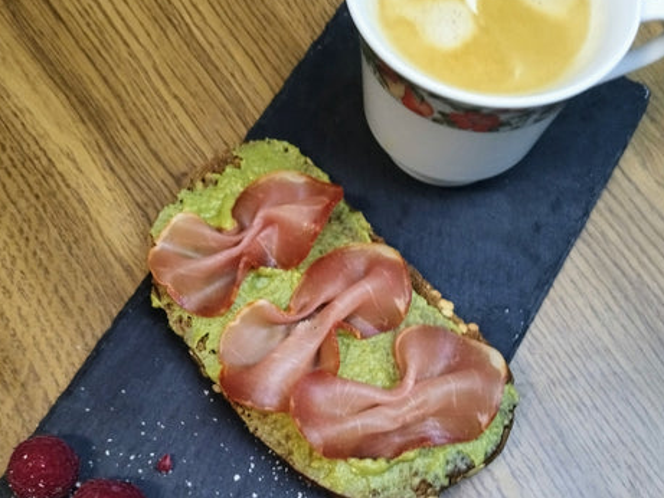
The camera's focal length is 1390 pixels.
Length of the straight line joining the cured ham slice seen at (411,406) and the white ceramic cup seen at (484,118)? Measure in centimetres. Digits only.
8.4
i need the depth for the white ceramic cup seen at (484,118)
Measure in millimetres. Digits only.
378
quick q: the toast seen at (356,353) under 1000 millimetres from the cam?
yes
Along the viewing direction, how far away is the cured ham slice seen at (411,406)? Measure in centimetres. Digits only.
40.0
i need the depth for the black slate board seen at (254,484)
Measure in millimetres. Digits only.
418
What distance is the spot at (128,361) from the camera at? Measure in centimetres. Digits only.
42.6
